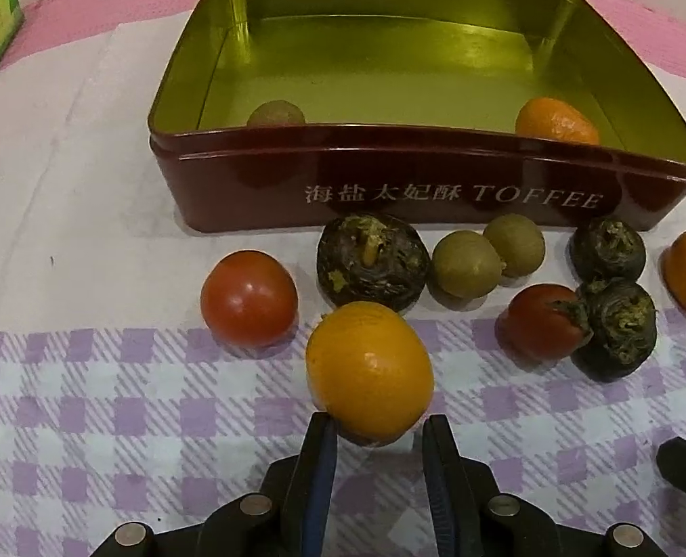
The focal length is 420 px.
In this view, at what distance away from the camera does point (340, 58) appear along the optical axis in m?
0.219

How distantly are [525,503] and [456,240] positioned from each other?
0.092m

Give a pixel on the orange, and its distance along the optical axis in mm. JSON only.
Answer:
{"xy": [369, 370], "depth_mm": 107}

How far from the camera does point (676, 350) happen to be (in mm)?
143

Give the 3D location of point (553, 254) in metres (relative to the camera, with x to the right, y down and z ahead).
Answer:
(0.090, -0.012, 0.163)

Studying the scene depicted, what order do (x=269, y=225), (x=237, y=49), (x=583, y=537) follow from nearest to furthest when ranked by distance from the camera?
(x=583, y=537), (x=269, y=225), (x=237, y=49)

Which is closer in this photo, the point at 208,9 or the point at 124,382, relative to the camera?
the point at 124,382

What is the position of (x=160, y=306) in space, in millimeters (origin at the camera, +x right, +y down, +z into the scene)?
(-69, 9, 147)

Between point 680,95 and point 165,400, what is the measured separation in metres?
0.432

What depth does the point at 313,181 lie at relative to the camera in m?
0.140

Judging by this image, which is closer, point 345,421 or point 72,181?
point 345,421

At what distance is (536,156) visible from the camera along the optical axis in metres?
0.131

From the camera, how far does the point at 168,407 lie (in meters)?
0.130

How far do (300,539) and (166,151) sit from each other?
11.7cm

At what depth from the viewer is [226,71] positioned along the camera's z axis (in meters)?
0.212

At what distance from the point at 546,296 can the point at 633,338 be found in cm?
4.2

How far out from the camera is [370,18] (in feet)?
0.799

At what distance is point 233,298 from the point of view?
123 mm
